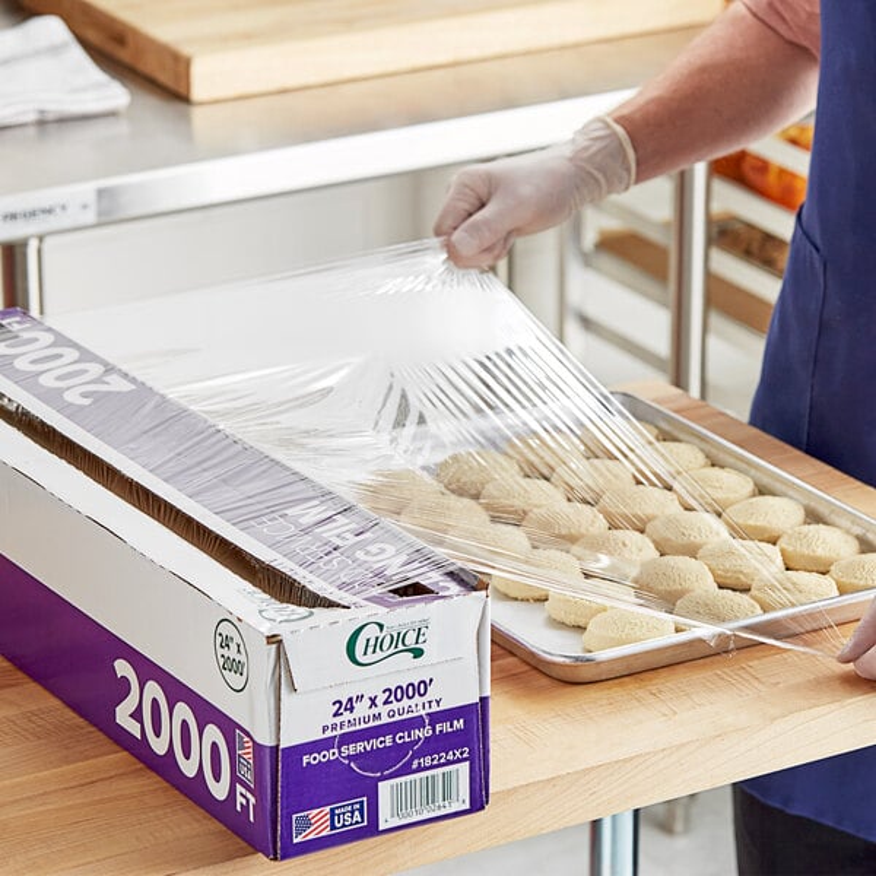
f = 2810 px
**Question:** does the raw cookie dough ball at (624, 629) sit closer to the lens than the latex glove at (532, 191) does
Answer yes or no.
**Answer:** yes

**Question:** how far is the surface at (701, 749) from the latex glove at (532, 191) in real life
Tell me briefly.
**Answer:** Just about 0.71 meters.

**Question:** So how far away from us is the surface at (701, 749) in this picture? Tell me briefly.
**Answer:** 1.79 meters, roughly.

**Question:** I'd like the distance from the camera to the metal table leg at (689, 279). Tell me briefly.
**Answer:** Close to 3.32 meters.

**Question:** How do the surface at (549, 29) and the surface at (278, 594) compare, which is closer to the camera? Tell me briefly.
**Answer:** The surface at (278, 594).

